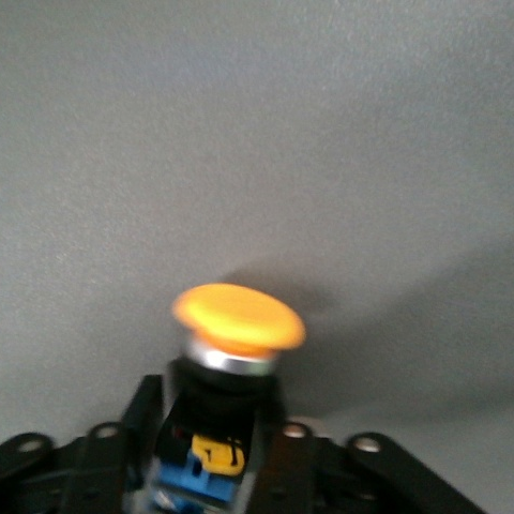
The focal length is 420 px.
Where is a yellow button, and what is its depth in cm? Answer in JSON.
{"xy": [240, 320], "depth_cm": 12.7}
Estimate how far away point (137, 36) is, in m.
0.144
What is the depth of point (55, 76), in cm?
15.2
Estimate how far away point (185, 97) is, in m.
0.145
